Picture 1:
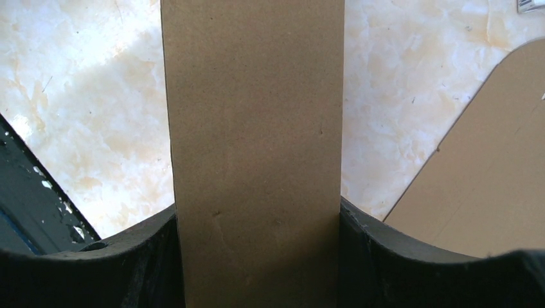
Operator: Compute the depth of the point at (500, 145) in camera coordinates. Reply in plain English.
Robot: Its depth is about 11.2 inches.
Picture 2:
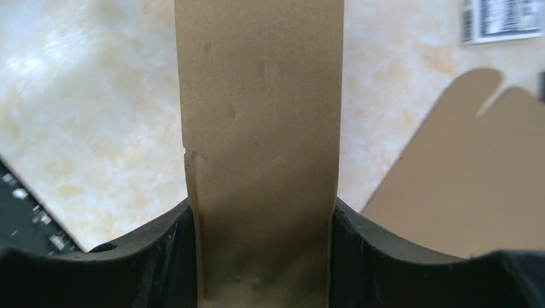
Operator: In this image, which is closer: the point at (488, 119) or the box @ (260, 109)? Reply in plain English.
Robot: The box @ (260, 109) is closer to the camera.
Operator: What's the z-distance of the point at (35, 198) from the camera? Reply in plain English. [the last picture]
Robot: Approximately 11.0 inches.
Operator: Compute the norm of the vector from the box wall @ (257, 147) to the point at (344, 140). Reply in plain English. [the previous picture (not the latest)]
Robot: Around 8.0 inches.
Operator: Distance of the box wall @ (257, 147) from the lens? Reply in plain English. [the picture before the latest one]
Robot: Somewhere near 3.9 inches.
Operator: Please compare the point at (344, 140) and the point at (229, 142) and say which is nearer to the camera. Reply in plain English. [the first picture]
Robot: The point at (229, 142) is in front.
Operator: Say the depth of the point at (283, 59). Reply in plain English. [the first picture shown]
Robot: Close to 3.7 inches.
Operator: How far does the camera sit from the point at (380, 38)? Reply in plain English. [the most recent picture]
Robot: That's 12.1 inches.
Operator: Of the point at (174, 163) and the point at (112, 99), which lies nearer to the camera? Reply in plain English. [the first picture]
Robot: The point at (174, 163), I think.
